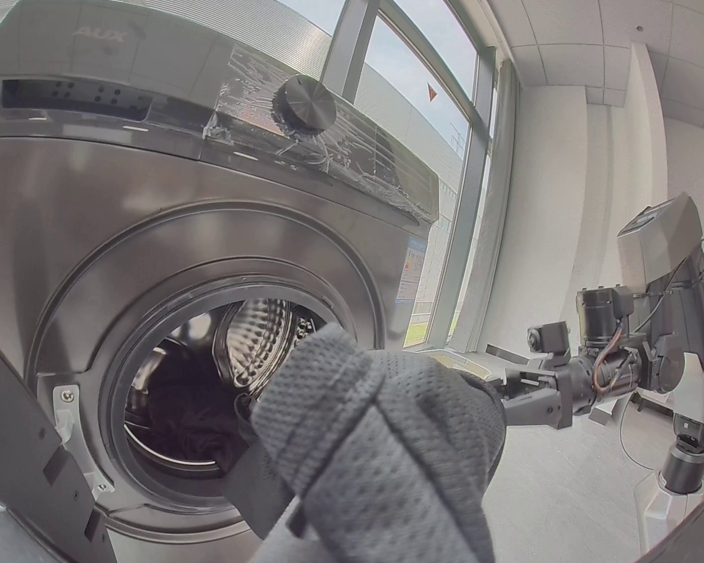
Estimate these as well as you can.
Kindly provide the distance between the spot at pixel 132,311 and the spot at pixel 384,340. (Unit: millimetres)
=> 343 millimetres
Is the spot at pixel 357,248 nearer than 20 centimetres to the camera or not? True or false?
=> False
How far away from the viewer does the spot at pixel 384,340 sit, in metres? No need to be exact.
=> 0.41 metres
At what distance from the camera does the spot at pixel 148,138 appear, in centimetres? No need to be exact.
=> 14 centimetres
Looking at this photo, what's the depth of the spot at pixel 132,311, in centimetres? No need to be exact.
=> 16 centimetres
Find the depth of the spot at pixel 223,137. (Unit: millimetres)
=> 175 millimetres
